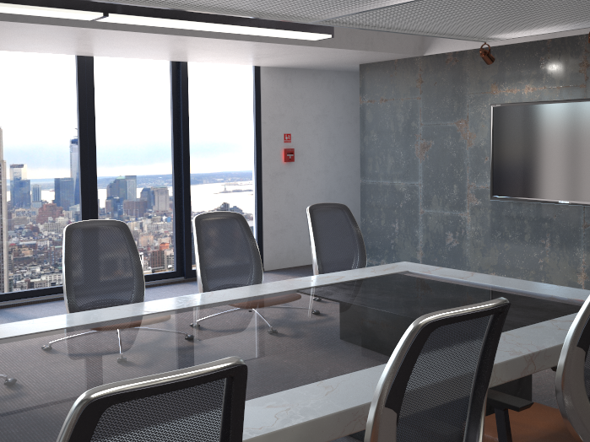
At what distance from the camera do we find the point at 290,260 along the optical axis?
9706mm

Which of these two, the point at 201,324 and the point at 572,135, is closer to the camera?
the point at 201,324

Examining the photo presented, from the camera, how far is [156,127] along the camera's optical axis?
8421mm

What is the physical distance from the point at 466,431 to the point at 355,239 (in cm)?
314

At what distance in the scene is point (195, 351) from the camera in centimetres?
313

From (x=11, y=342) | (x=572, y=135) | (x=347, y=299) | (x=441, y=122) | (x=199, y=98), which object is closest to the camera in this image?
(x=11, y=342)

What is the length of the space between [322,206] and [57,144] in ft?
11.7

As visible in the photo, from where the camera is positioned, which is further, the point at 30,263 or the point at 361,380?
the point at 30,263

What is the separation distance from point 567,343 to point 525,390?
1.62 meters

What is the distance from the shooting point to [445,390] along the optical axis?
231 centimetres

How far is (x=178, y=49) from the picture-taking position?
7223mm

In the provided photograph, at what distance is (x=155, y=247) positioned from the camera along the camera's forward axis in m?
8.53

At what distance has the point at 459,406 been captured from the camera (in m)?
2.39

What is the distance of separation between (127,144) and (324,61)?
2.48 metres

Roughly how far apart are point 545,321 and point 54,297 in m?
5.54

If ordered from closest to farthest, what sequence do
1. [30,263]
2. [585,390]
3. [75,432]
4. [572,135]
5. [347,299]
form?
[75,432]
[585,390]
[347,299]
[572,135]
[30,263]

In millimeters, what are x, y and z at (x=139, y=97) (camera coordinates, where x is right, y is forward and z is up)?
(-1740, 8253, 1385)

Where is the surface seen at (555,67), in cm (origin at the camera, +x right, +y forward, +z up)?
(243, 708, 144)

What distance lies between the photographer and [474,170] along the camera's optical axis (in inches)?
310

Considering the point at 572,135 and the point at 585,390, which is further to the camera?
the point at 572,135

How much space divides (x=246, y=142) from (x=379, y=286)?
496 cm

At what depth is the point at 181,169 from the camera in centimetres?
864

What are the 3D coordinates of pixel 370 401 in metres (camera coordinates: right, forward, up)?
(0.25, 2.53, -0.60)
